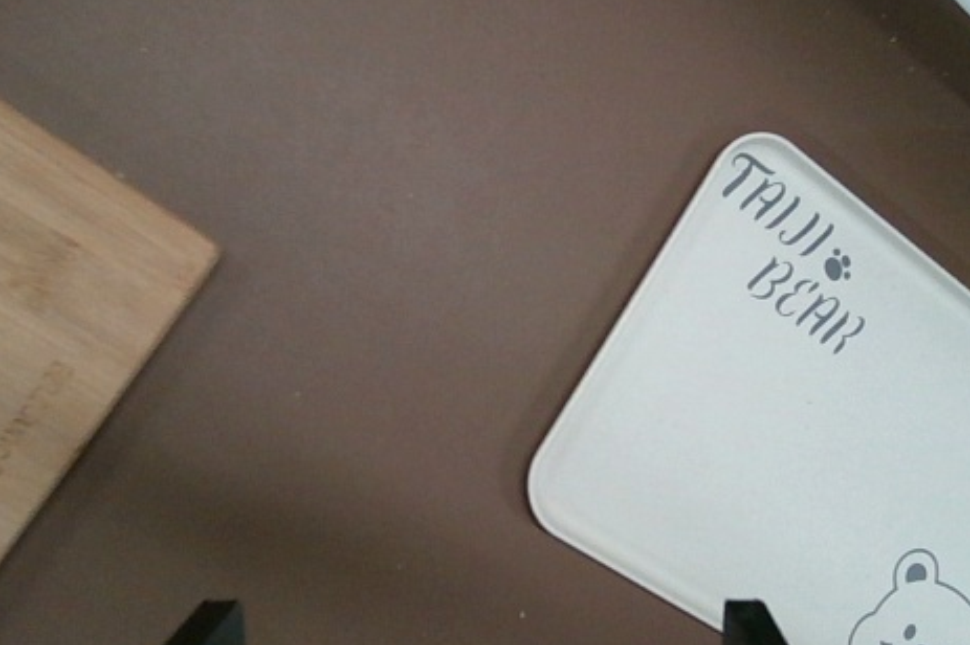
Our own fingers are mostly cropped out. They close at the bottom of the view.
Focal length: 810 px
From the fingertips, the distance to the cutting board at x=24, y=281 comes to 310 mm.
The separation between the fingertips and the cream bear-print tray at x=807, y=428 measures 380 mm.
